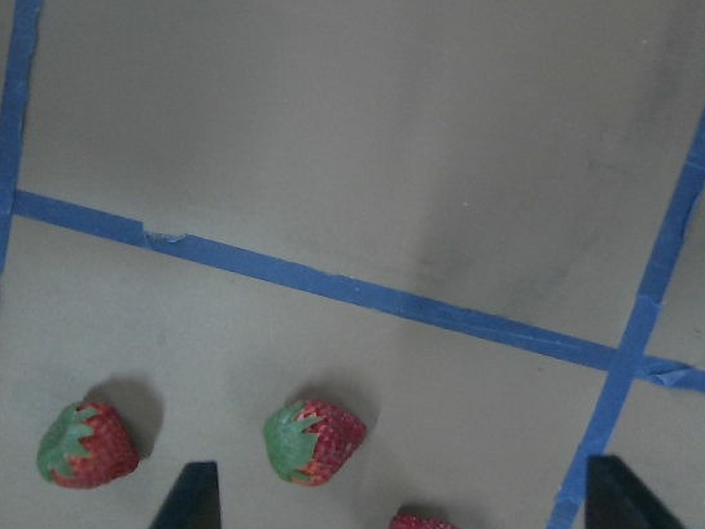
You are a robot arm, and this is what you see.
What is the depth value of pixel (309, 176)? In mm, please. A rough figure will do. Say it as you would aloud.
two hundred seventeen millimetres
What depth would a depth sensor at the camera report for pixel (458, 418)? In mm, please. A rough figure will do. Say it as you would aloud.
two hundred thirty-seven millimetres
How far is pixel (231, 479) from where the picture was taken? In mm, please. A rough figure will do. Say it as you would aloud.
two hundred forty-eight millimetres
